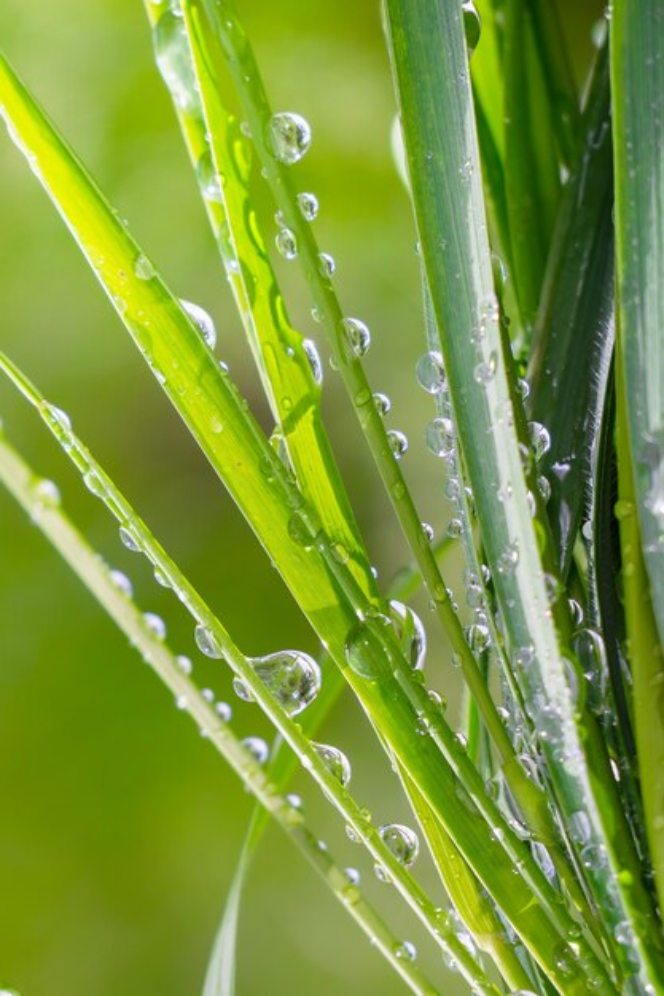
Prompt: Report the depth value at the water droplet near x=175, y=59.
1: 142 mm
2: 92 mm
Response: 2

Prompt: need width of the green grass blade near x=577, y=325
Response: 5 mm

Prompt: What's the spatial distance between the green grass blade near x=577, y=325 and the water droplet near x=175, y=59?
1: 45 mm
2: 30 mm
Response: 2

